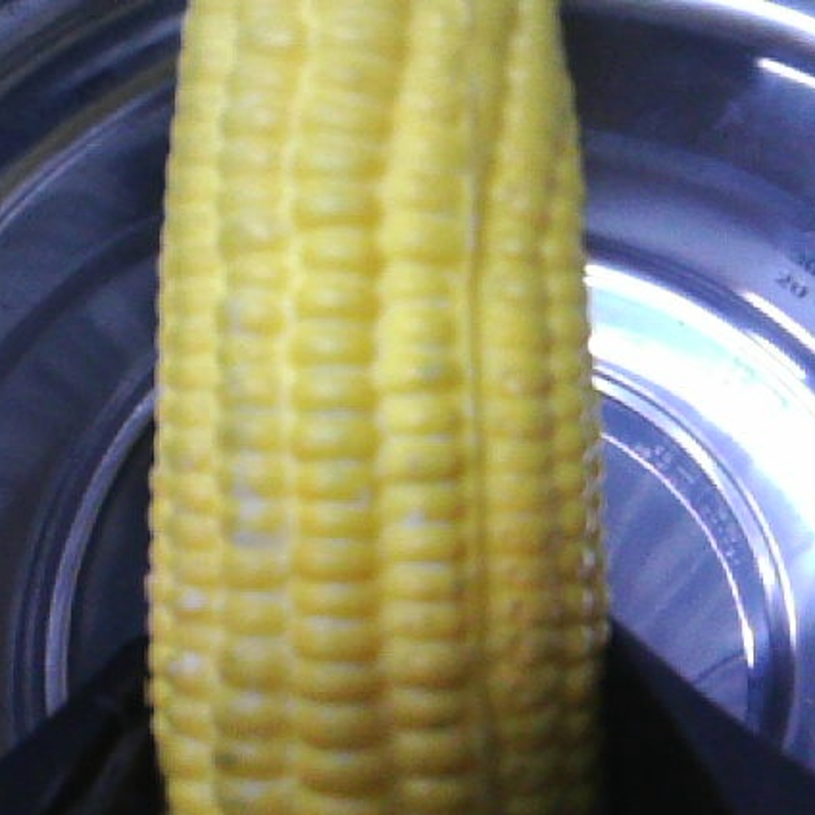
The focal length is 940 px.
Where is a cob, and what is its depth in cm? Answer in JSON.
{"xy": [373, 481], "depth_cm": 7.8}
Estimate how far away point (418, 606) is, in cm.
7.7
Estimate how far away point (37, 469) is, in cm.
18.9
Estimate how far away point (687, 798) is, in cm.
7.7
